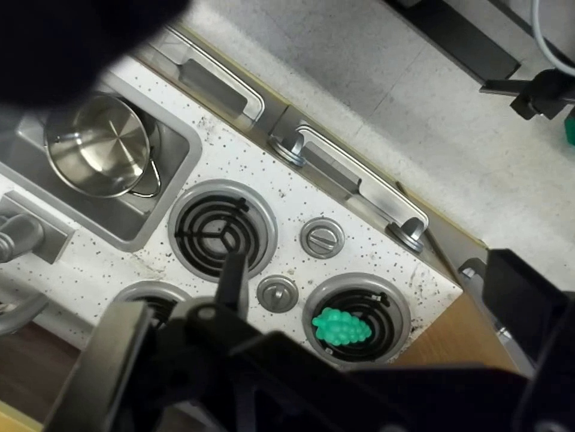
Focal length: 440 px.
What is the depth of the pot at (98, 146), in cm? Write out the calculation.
Physical size ≈ 12.8 cm
Edges: (52, 168), (144, 128)
Size in the image = √((144 − 52)² + (168 − 128)²) = 100 px
Distance from the camera = focal length × physical size / size in the image = 440 × 12.8 / 100 = 56.3 cm
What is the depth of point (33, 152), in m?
0.575
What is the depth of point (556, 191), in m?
1.073
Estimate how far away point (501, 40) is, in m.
0.948
